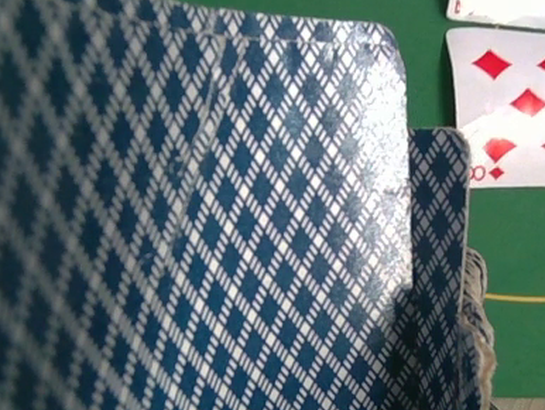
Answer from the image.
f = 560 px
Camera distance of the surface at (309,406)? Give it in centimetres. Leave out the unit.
6.2
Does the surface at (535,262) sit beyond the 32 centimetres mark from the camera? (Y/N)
N
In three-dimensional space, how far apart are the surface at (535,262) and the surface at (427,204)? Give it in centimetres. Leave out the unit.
15.9
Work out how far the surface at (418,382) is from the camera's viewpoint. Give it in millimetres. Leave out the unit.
63
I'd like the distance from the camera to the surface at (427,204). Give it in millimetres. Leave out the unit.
62
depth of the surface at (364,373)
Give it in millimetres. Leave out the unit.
63
